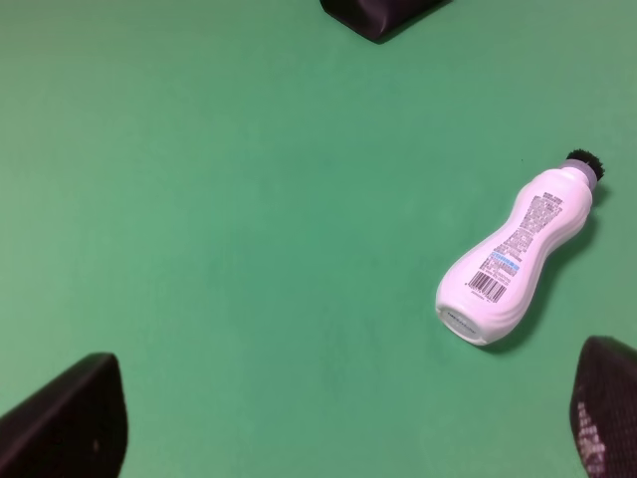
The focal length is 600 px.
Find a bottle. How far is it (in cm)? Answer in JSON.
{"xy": [485, 291], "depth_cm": 33.8}
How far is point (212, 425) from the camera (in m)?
0.339
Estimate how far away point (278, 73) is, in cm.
47.1
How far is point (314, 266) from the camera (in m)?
0.390
